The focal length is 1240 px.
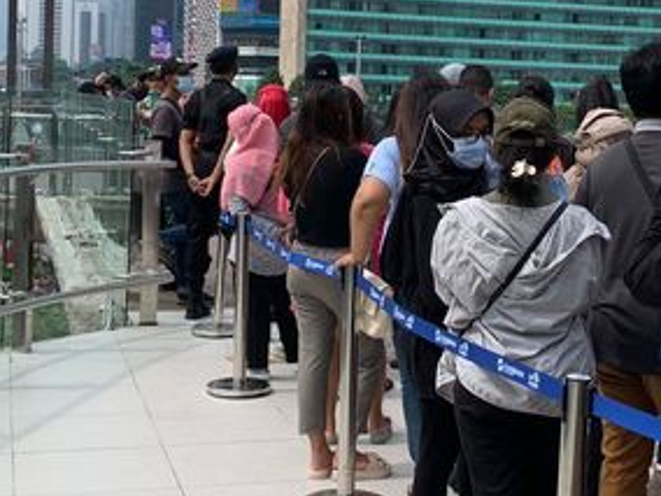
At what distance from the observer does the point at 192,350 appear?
7827 millimetres

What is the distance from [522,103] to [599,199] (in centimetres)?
46

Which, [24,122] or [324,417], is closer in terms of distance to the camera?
[324,417]

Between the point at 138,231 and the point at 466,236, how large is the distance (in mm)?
5479

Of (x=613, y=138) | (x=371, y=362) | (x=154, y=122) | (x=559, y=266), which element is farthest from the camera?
(x=154, y=122)

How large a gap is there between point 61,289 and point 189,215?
0.97 m

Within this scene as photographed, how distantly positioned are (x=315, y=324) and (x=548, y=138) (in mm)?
2141

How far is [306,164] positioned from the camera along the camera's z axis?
5.19m

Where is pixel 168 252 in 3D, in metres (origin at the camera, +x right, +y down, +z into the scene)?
(-1.24, 0.03, 9.78)

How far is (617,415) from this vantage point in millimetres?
2862

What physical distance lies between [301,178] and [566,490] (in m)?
2.59

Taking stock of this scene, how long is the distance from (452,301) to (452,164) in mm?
551

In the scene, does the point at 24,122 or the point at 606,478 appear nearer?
the point at 606,478

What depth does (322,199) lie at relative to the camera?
513 centimetres

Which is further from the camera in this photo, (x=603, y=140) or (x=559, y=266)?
(x=603, y=140)

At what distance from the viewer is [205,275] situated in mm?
8970

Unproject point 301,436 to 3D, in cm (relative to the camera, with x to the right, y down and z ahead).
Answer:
(-13, 89, 600)

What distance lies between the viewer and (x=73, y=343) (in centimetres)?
799

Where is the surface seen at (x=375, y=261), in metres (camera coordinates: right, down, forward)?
(0.18, 0.05, 4.77)

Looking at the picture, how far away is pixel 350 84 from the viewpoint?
19.6 feet

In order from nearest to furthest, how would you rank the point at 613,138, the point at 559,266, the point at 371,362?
the point at 559,266
the point at 613,138
the point at 371,362

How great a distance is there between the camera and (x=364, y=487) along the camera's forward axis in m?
5.28

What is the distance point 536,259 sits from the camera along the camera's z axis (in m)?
3.31
